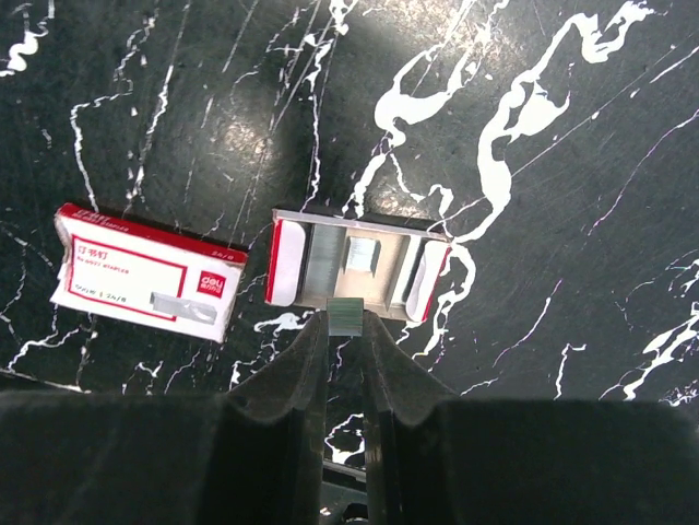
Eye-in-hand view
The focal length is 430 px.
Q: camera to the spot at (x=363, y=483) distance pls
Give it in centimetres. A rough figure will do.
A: I'd estimate 26 cm.
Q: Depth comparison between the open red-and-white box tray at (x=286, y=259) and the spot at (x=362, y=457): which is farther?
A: The spot at (x=362, y=457) is further away.
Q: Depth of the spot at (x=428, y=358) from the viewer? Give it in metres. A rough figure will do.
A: It's roughly 0.21 m from the lens.
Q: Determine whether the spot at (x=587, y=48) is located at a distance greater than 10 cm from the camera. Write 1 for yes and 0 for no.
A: 1
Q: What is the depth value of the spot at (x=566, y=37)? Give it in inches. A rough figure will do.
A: Estimated at 6 in.
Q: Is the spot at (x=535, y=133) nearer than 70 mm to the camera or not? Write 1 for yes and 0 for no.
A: 0
